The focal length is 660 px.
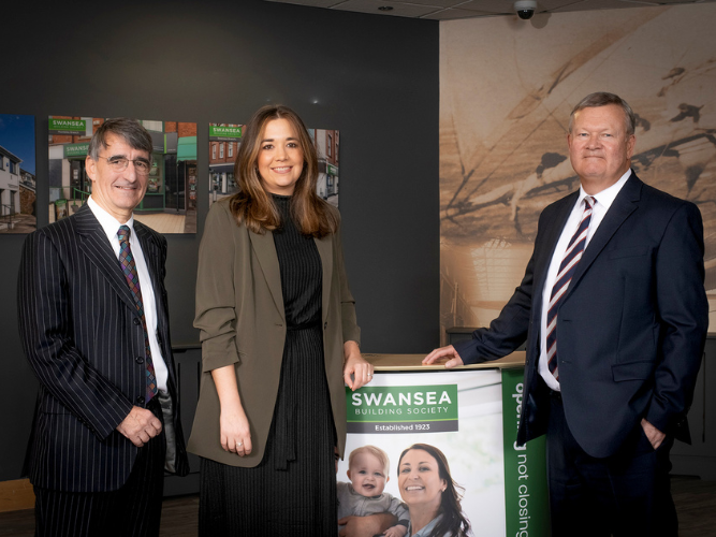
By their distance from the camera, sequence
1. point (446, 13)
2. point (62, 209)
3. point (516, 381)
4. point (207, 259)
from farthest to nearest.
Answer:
point (446, 13) → point (62, 209) → point (516, 381) → point (207, 259)

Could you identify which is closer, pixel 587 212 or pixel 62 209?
pixel 587 212

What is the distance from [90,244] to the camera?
1.89 metres

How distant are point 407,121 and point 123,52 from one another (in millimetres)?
2077

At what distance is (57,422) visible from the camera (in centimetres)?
184

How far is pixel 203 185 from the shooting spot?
4.48 m

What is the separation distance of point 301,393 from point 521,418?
0.80m

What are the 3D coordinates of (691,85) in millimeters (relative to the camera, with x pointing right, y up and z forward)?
(2405, 1318, 4744)

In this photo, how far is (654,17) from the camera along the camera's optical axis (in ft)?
15.8

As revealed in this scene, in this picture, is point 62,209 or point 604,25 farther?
point 604,25

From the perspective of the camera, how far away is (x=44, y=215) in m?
4.09

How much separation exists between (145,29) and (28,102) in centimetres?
87

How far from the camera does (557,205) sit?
2500mm

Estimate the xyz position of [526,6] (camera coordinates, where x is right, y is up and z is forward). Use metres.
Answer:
(1.19, 1.84, 4.65)

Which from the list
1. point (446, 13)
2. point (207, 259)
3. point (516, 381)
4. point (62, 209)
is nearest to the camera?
point (207, 259)

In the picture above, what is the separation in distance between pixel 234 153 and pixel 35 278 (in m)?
2.87

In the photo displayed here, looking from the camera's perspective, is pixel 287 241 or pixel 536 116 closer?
pixel 287 241

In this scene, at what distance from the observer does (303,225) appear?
213cm

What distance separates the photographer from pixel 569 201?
2439 mm

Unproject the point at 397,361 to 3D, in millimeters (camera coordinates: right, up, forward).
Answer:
(152, -356, 2525)

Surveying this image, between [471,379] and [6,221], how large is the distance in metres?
3.06

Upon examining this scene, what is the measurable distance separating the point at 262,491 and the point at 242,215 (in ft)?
2.78

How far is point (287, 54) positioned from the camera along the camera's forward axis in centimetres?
472
